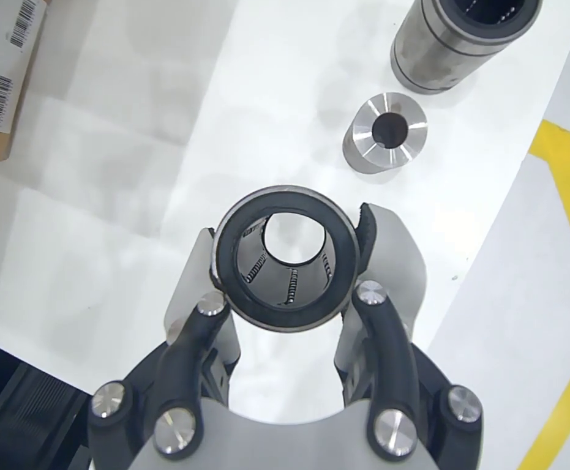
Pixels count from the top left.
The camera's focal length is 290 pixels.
**How far back from the lens is point (93, 69)? (Unit: centimeters)**
20.5 cm.

**Give the range difference of the small bushing at (386, 131) relative to the long bearing at (456, 22). (Unit: centimeters)**
3.2 cm.

**Which one is less deep in the scene, point (114, 461) or point (567, 97)?**
Point (114, 461).

**What's the camera's distance to point (100, 96)? (Unit: centimeters)**
20.7 cm.

